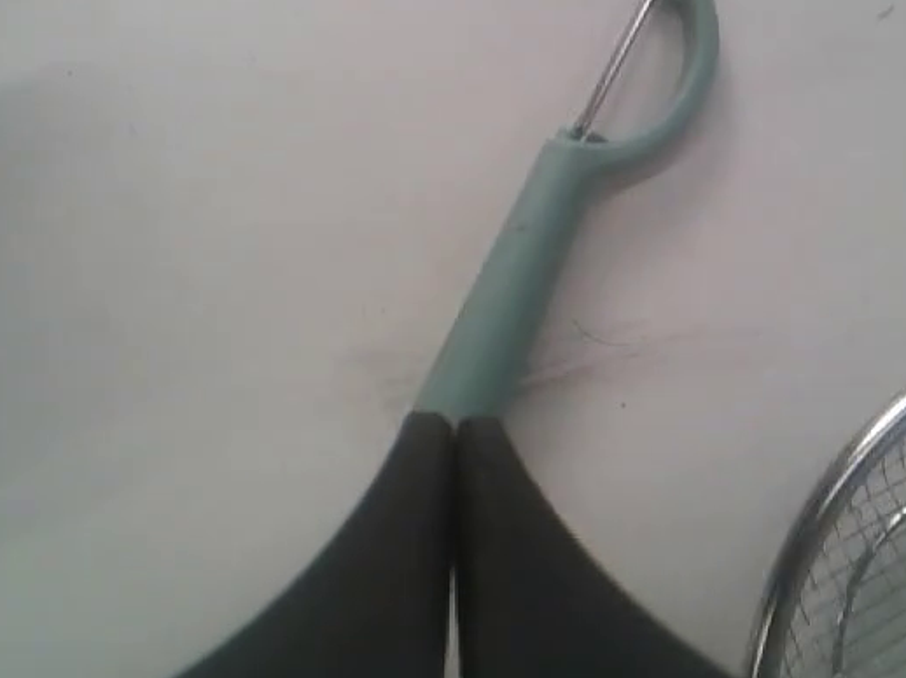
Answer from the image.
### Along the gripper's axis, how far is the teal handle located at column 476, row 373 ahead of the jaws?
4.0 inches

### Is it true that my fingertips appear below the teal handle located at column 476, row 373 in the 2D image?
yes

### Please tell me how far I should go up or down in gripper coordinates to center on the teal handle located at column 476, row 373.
1.4 inches down

